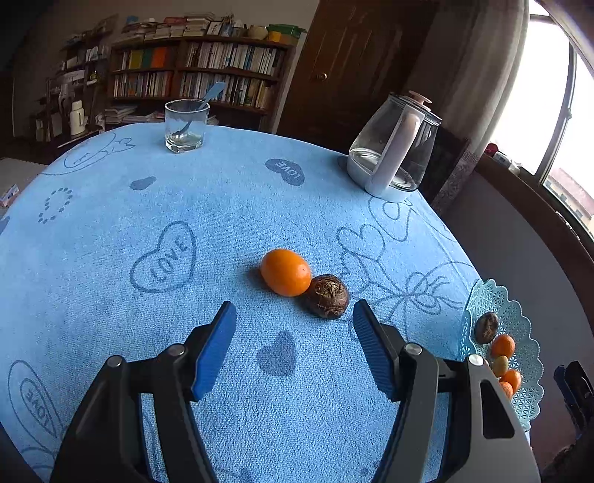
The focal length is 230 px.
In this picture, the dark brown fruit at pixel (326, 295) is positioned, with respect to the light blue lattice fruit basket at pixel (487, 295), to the left.
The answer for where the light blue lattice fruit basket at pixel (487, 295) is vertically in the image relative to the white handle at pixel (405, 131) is down.
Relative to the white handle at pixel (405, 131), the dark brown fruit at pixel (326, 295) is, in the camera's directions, 4.9 inches left, 7.7 inches down and 3.1 inches back.
